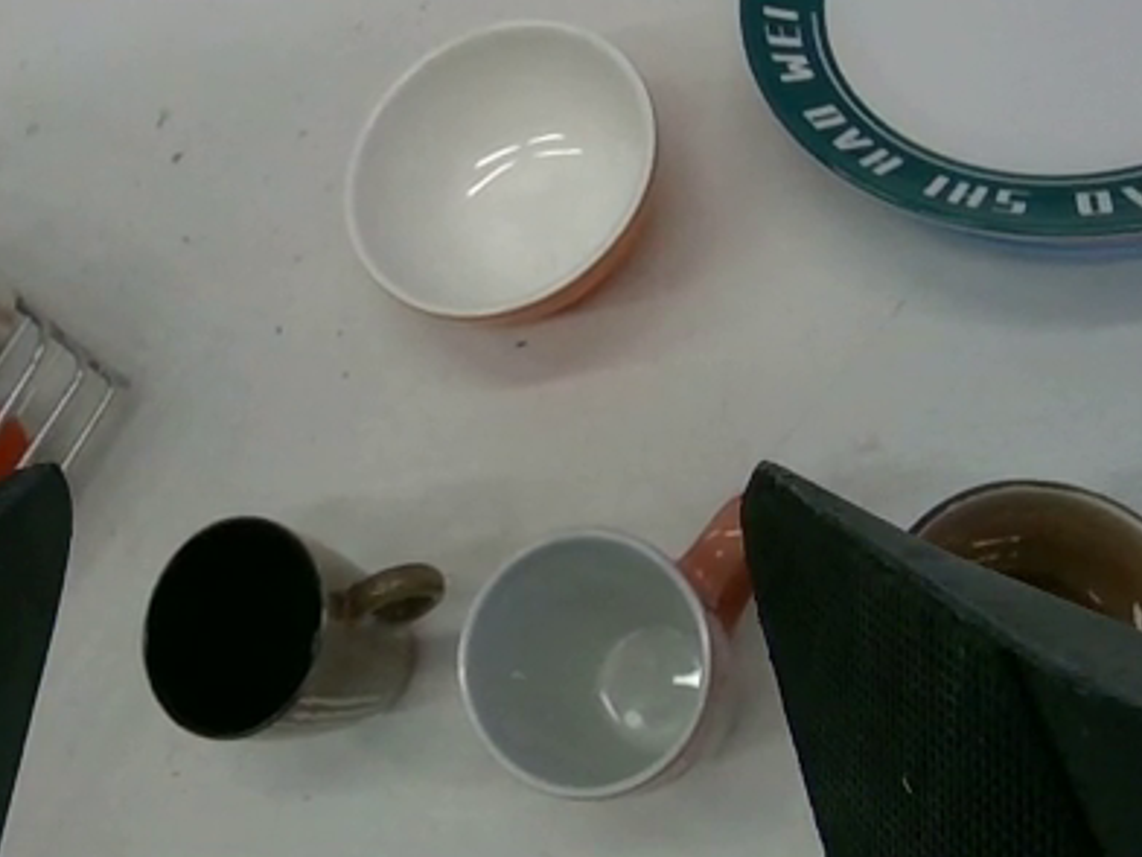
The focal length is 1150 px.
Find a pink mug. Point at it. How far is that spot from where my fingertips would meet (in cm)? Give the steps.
Where the fingertips would meet: at (397, 462), depth ≈ 14.9 cm
Pink mug: at (595, 639), depth ≈ 34.3 cm
Forward = object depth - fingertip depth = 34.3 - 14.9 = 19.4 cm
Right of the fingertips ≈ 5.8 cm
Down from the fingertips ≈ 7.7 cm
Distance = √(forward² + right² + down²) = √(19.4² + 5.8² + 7.7²) = 21.7 cm
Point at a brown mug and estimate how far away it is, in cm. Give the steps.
Pixel: (272, 639)
Opposite edges: (149, 604), (410, 678)
Size in pixels = √((410 - 149)² + (678 - 604)²) = 271 px
Physical size ≈ 9.3 cm
Distance = focal length × physical size / size in pixels = 1150 × 9.3 / 271 = 39.5 cm
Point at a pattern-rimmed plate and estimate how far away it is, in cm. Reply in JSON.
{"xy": [1029, 21], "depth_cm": 36.1}
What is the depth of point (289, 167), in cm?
52.0
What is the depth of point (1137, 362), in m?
0.34
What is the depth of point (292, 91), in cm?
53.6
